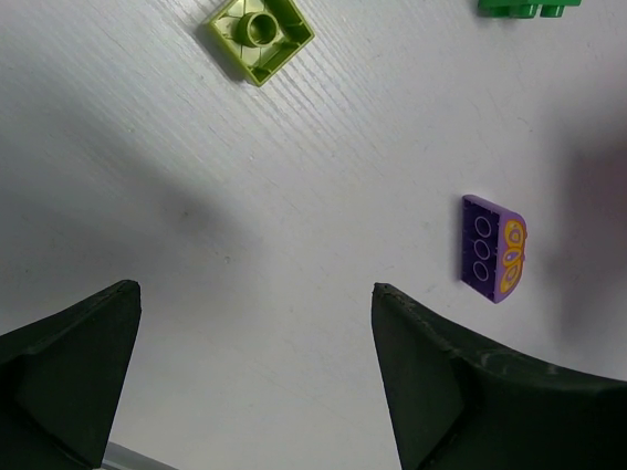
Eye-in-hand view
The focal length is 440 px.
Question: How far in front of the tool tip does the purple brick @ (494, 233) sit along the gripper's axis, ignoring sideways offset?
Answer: I'd say 8.1 centimeters.

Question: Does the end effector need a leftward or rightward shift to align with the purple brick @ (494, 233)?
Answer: right

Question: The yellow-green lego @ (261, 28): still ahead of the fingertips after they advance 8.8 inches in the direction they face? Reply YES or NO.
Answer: NO

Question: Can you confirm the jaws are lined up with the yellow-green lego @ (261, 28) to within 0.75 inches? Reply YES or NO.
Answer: NO

